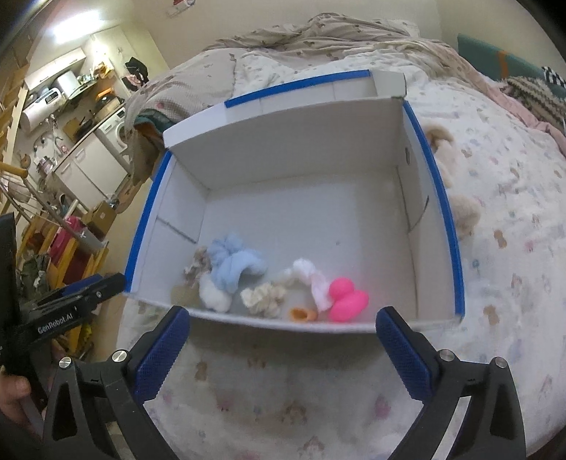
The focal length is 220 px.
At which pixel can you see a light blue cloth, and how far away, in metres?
(234,264), 0.251 metres

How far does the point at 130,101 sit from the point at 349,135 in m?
0.975

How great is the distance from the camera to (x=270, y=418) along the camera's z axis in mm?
179

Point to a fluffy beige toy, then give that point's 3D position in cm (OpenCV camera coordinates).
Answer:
[458, 196], at (21.5, -4.6, 21.3)

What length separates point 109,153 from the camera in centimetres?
198.7

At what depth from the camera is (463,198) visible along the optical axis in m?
0.209

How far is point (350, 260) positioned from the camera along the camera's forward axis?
25.8cm

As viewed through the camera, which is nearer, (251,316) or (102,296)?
(102,296)

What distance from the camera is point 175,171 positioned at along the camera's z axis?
1.024 feet

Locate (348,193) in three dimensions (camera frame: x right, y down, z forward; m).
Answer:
(0.091, -0.052, 0.300)

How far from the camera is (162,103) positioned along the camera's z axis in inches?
19.23

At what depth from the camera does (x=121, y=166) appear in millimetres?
2183

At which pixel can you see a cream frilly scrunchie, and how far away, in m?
(262, 298), 0.233 m

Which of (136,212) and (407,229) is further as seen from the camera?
(136,212)

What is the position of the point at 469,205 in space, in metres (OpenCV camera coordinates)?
(0.229, -0.035, 0.204)

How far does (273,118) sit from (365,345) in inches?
11.10

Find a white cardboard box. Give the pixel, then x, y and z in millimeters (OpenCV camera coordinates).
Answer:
[305,167], at (32, -93, 323)

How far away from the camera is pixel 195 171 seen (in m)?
0.348

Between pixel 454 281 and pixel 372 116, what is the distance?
0.201 metres

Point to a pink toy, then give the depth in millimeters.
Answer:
(346, 298), 205 millimeters

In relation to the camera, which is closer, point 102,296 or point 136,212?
point 102,296

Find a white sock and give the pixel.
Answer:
[315,281]

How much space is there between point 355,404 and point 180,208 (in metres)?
0.351
